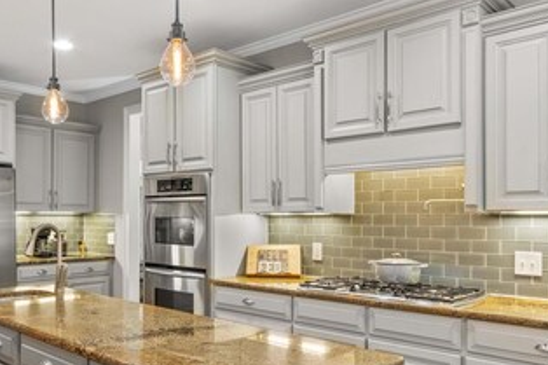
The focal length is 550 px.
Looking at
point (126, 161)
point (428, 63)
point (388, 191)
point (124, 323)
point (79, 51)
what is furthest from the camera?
point (126, 161)

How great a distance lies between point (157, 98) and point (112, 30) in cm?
61

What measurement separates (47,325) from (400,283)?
6.52 ft

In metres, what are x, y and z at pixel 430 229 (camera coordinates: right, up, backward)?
(0.91, -0.29, -3.41)

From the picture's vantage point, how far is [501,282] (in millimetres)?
3122

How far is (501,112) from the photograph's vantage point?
2.85 m

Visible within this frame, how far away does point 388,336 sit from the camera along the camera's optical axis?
2.85 meters

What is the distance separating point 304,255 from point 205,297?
2.54 feet

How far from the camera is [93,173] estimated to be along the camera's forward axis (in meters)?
5.79

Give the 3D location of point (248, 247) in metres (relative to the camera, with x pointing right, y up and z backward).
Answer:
(-0.20, -0.48, -4.03)

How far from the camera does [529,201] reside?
108 inches

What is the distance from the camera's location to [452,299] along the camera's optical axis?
109 inches

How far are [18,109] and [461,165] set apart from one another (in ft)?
14.4

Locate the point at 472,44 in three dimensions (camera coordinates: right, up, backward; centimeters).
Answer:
(96, 67, -292)

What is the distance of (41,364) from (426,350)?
70.4 inches

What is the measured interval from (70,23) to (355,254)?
8.34 ft

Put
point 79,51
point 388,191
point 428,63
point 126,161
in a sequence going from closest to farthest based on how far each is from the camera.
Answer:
point 428,63 < point 388,191 < point 79,51 < point 126,161

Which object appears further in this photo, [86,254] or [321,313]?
[86,254]

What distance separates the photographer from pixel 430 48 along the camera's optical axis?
3.05 meters

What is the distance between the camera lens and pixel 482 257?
3.19 m

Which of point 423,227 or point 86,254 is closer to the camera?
point 423,227

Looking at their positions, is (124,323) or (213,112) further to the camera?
(213,112)

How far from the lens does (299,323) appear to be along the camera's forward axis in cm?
321
